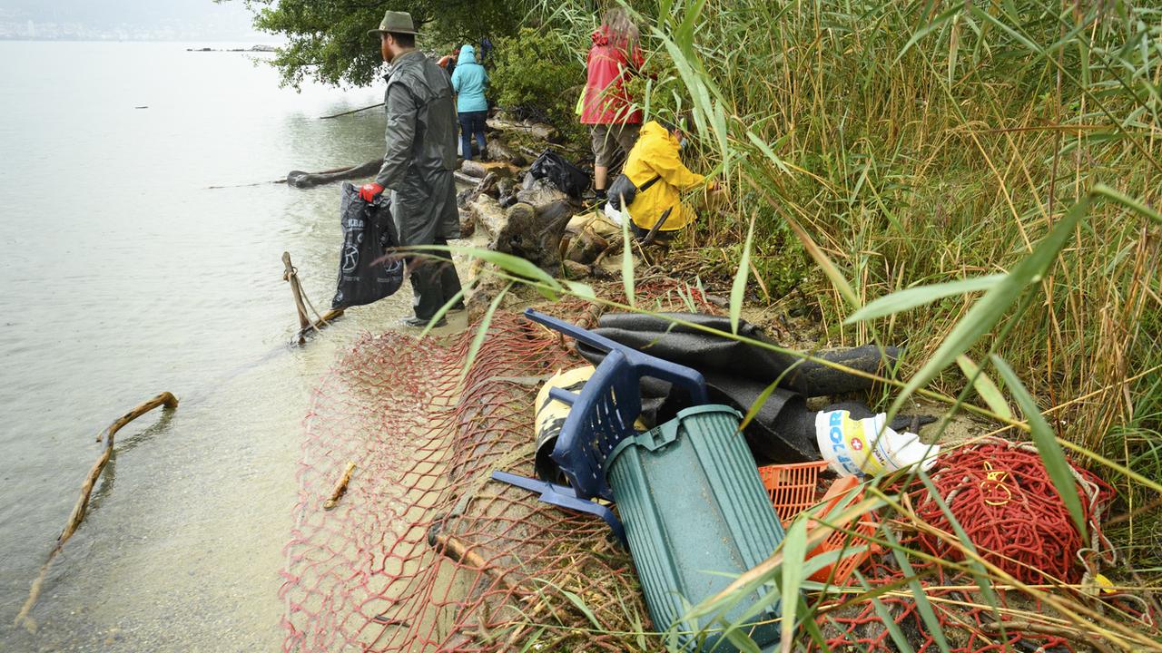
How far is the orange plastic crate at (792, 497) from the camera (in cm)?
239.3
